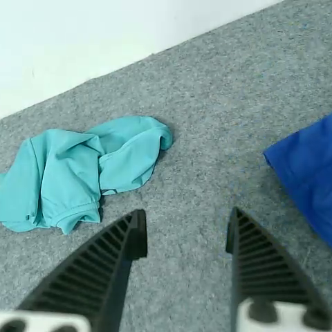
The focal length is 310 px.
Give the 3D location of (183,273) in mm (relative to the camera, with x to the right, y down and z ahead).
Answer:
(19, 113, 329)

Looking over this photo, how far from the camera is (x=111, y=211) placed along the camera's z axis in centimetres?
38.2

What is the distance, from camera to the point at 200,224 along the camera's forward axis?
346mm

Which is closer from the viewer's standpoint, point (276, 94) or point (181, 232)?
point (181, 232)

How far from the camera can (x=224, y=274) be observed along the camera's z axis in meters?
0.317

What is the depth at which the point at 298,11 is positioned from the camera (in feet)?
1.457

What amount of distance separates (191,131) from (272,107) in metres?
0.105

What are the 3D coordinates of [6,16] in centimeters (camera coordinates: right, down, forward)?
(-19.8, -18.5, 38.7)

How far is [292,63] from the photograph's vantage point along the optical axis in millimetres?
408

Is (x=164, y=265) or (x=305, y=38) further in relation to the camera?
(x=305, y=38)

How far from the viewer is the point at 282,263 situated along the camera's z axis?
0.311 feet

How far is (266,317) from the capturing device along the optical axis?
0.075 m

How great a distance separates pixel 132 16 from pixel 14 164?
26.1cm

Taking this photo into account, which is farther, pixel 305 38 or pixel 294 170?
pixel 305 38

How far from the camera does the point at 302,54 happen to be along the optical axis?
0.411m

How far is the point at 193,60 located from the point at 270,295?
0.418m

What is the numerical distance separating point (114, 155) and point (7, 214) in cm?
15.3
